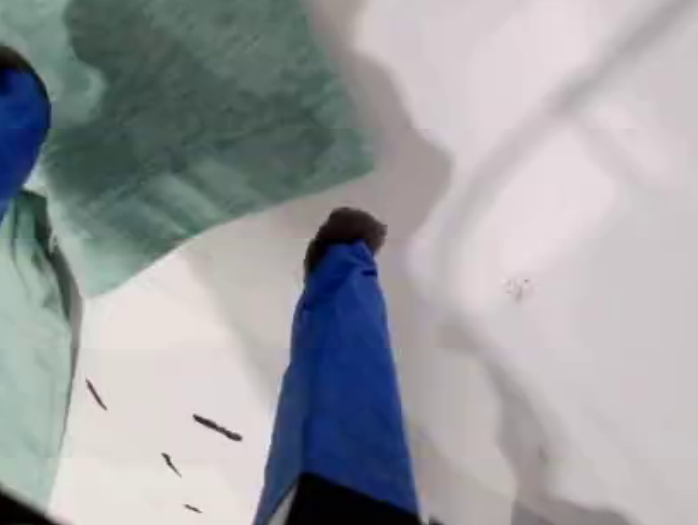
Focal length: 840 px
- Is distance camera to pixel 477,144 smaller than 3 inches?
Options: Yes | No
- No
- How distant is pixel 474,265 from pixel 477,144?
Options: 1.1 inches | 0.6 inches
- 1.1 inches
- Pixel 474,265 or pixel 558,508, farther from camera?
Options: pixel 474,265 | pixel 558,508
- pixel 558,508
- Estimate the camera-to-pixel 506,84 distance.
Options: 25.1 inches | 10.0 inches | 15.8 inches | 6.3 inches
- 6.3 inches
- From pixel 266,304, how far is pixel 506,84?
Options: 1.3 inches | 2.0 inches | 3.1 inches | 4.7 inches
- 3.1 inches
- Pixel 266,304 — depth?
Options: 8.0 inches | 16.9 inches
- 8.0 inches
